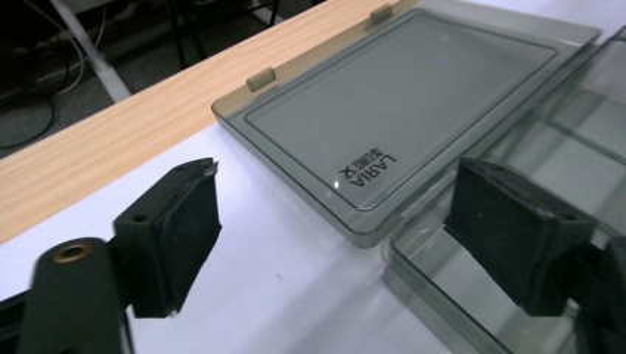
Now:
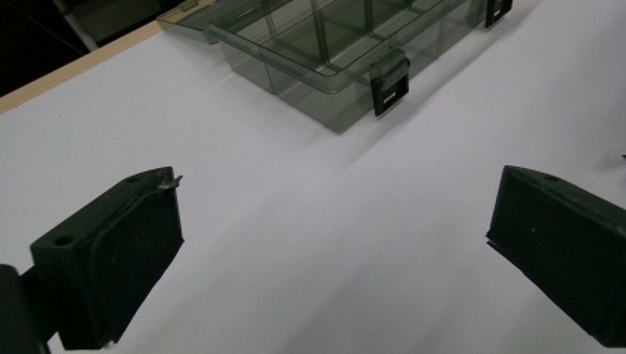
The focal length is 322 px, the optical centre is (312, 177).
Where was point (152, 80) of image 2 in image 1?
[221, 264]
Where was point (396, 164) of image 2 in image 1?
out of view
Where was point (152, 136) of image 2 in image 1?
out of view
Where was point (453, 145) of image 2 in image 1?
out of view
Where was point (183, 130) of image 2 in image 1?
out of view
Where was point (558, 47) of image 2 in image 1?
out of view
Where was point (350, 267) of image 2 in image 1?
out of view
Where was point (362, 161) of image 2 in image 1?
out of view
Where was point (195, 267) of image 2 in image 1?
out of view
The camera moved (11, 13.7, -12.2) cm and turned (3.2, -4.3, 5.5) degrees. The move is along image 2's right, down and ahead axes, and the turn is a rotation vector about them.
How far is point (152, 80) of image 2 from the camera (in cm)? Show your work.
In image 1: (221, 264)
Lens distortion: small
Without the rotation = (221, 264) rotated by (-3.2, 4.3, -5.5) degrees = (255, 289)
Parallax in y = 289 - 80 = 209 px
Pixels from centre = 289 - 177 = 112 px
Depth = (focal length · move down - pixels from centre · move ahead) / parallax = (322 · 13.7 - 112 · (-12.2)) / 209 = (4411.4 - (-1366.4)) / 209 = 5777.8 / 209 = 27.6 cm
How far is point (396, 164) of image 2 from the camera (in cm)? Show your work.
In image 1: out of view, so can't triangulate
Depth by eye ≈ 17.0 cm
